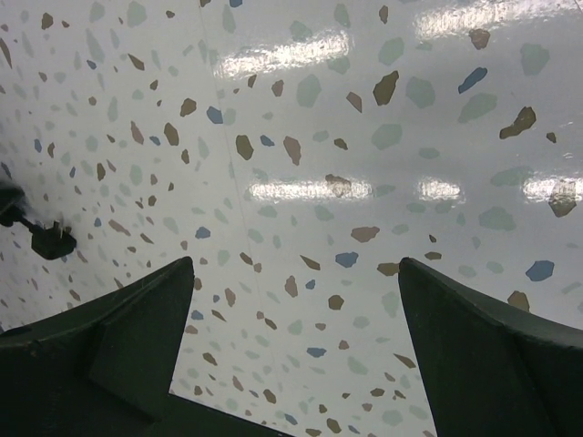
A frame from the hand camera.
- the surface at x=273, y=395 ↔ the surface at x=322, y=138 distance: 0.27 metres
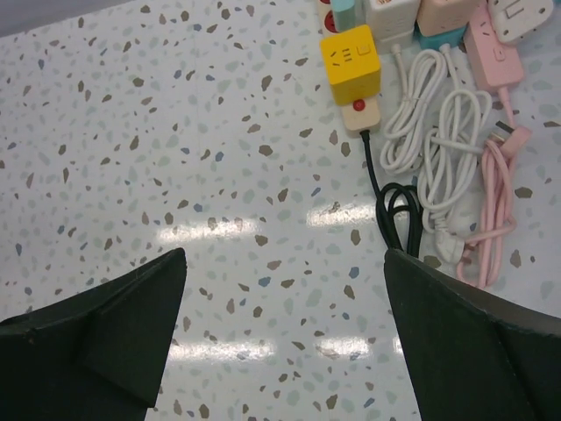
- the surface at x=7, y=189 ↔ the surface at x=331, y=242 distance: 0.57 metres
